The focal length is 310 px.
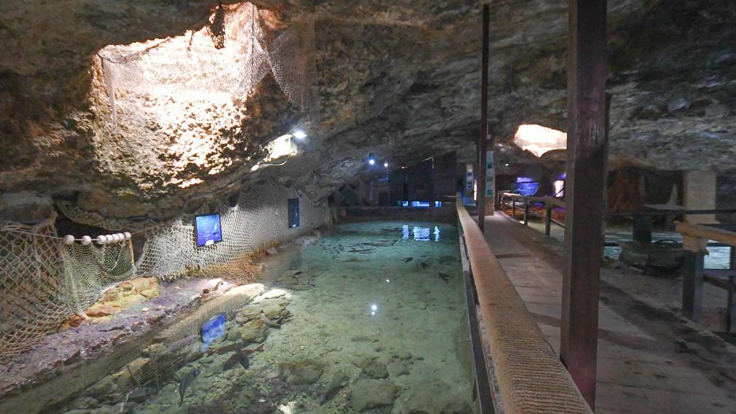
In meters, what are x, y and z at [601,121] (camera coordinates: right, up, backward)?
(1.02, 0.37, -1.48)

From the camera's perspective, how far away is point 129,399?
330 centimetres

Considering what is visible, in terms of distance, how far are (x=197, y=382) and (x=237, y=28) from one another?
4.67 m

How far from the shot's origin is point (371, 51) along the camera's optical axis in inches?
213

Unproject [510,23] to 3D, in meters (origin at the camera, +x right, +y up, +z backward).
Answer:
(2.20, 2.89, -5.20)

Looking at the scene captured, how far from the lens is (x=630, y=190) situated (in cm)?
1357

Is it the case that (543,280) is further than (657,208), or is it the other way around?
(657,208)

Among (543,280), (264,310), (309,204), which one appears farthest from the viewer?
(309,204)

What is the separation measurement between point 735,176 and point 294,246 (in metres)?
15.9

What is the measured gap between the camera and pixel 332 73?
18.4 feet

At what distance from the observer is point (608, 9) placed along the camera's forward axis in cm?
517

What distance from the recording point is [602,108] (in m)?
1.45

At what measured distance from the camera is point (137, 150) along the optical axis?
4.62 meters

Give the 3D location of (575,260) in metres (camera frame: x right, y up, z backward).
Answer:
(0.94, -0.25, -1.52)

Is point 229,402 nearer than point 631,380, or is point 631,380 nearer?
point 631,380

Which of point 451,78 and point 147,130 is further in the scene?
point 451,78

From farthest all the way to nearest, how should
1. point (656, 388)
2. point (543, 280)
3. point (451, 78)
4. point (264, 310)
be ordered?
1. point (451, 78)
2. point (264, 310)
3. point (543, 280)
4. point (656, 388)

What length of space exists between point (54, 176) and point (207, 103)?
238cm

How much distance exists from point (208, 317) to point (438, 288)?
4.67m

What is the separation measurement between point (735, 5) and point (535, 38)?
243cm

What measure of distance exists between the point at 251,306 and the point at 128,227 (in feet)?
9.32

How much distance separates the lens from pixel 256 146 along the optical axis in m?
5.97

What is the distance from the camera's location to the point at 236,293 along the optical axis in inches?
250
